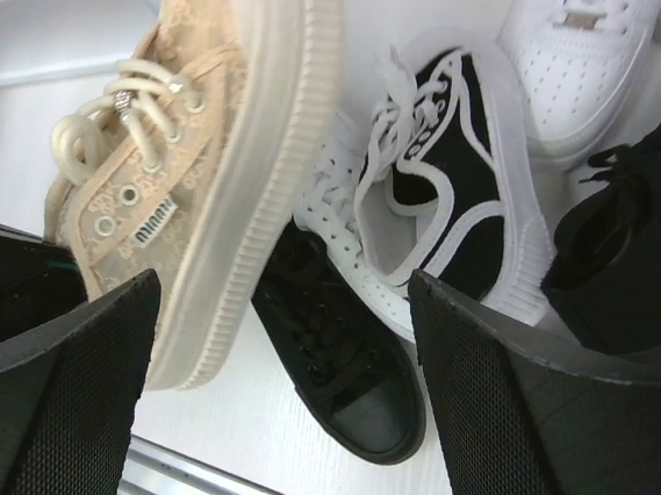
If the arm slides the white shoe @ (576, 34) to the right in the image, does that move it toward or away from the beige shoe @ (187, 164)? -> away from
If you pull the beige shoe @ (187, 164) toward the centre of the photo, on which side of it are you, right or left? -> right
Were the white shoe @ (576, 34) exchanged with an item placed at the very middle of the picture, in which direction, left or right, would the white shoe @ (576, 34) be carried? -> left
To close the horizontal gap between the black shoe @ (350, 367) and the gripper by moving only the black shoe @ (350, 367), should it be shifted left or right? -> left
